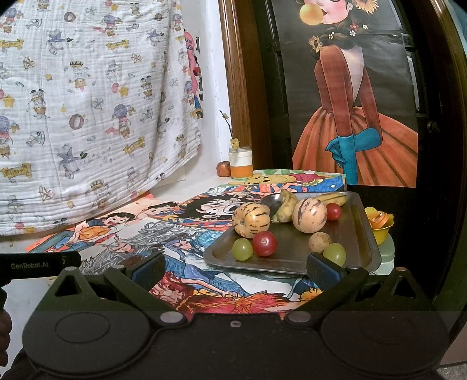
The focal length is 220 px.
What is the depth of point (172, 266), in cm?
24.7
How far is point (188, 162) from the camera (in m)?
0.72
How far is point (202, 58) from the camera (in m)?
0.72
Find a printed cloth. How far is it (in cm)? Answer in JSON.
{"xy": [99, 112], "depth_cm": 39.5}
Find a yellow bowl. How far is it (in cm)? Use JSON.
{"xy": [380, 234], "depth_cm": 62.1}
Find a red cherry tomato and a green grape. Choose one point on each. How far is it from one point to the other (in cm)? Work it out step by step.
Red cherry tomato: at (265, 243), depth ~ 24.7 cm
Green grape: at (242, 248), depth ~ 25.0 cm
Offset in the image plane ~ 2.7 cm
Depth offset = 25.0 - 24.7 = 0.3 cm
Straight-line distance = sqrt(offset in the image plane**2 + depth offset**2) = sqrt(2.7**2 + 0.3**2) = 2.7 cm
